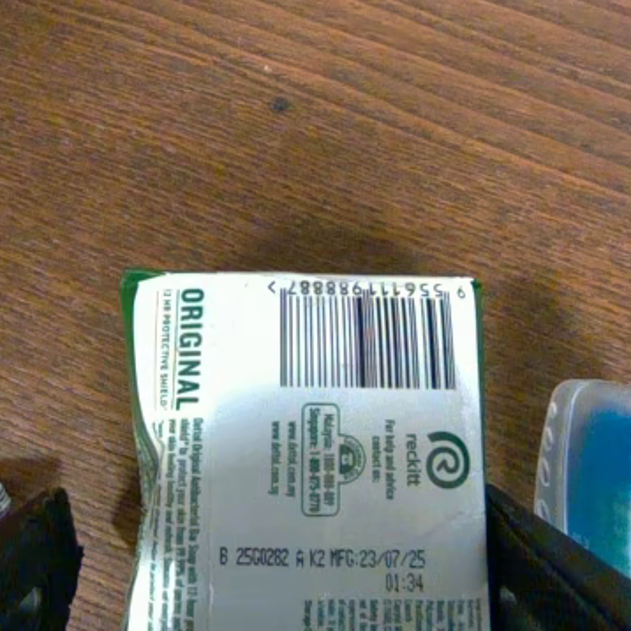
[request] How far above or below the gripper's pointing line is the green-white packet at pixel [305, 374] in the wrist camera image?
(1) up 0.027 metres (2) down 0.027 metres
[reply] (1) up 0.027 metres
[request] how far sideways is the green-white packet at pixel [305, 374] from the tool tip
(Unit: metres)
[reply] right 0.006 metres
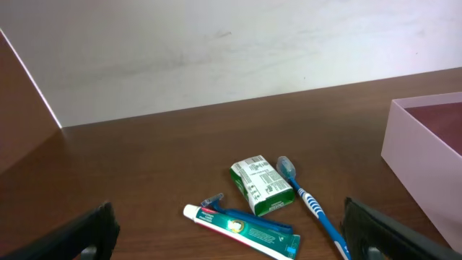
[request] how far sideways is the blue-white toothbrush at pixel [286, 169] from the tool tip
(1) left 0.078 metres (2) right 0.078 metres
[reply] (2) right 0.078 metres
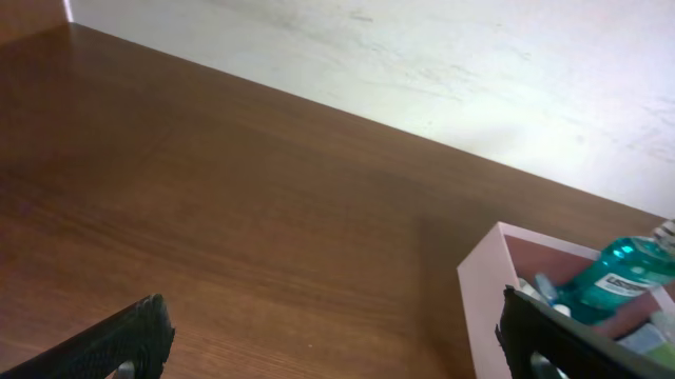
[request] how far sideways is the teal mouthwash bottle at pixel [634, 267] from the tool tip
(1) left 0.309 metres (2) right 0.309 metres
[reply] (2) right 0.309 metres
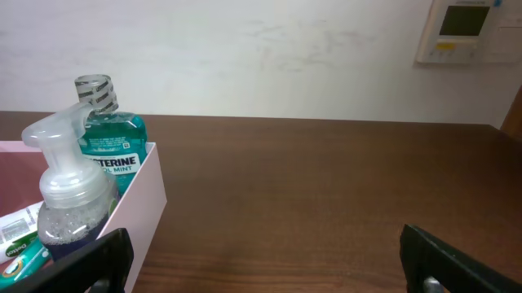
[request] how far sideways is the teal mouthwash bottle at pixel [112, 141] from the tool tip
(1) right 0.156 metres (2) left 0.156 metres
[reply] (2) left 0.156 metres
